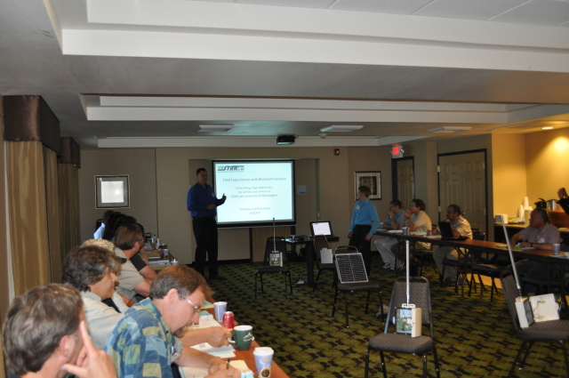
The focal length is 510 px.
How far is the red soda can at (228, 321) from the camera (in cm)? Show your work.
Endpoints: (228, 311), (228, 329)
True size ≈ 11.0 cm
Apparent size = 329 − 311 = 18 px
Depth = focal length × true size ÷ apparent size = 510 × 11.0 ÷ 18 = 311.7 cm
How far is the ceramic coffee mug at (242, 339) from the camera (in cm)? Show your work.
Endpoints: (243, 324), (243, 350)
True size ≈ 13.5 cm
Apparent size = 350 − 324 = 26 px
Depth = focal length × true size ÷ apparent size = 510 × 13.5 ÷ 26 = 264.8 cm
